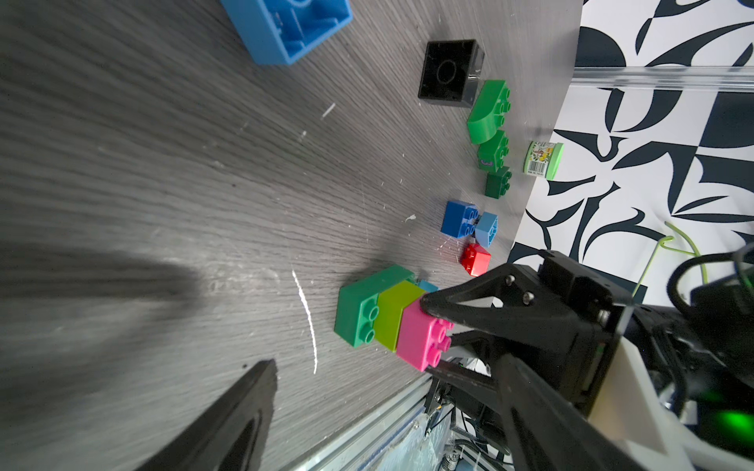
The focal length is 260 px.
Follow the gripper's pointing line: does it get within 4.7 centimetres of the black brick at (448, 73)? no
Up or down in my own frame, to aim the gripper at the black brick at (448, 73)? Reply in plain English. For pointing at the black brick at (448, 73), the required vertical shift in the gripper's frame is up.
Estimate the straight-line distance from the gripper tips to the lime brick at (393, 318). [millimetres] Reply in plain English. The straight-line distance between the gripper tips and the lime brick at (393, 318) is 68 millimetres.
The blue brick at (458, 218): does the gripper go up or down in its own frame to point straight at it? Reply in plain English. In the gripper's own frame, pointing straight at the blue brick at (458, 218) requires the gripper to move down.
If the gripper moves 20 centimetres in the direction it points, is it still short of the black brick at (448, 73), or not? no
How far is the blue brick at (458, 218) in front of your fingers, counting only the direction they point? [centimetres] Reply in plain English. The along-axis distance from the fingertips to the blue brick at (458, 218) works out to 17.2 centimetres.
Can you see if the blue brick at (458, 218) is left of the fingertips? no
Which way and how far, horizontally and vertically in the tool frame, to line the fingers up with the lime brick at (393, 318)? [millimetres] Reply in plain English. To line the gripper up with the lime brick at (393, 318) in its own frame, it should move 6 millimetres to the right and 33 millimetres down.
